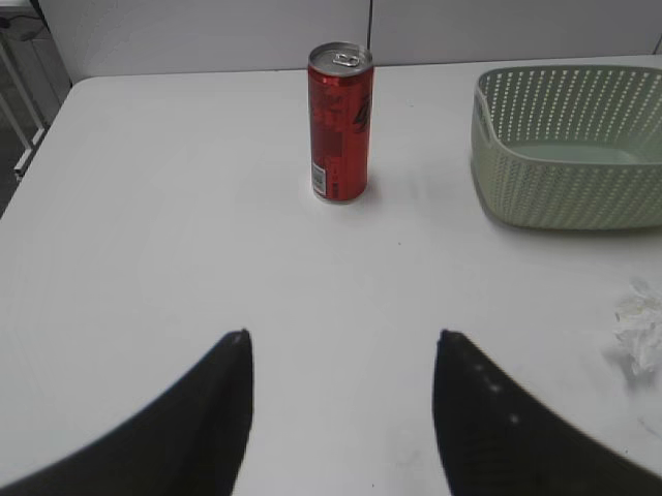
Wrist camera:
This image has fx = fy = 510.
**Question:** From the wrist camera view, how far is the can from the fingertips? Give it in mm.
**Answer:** 331

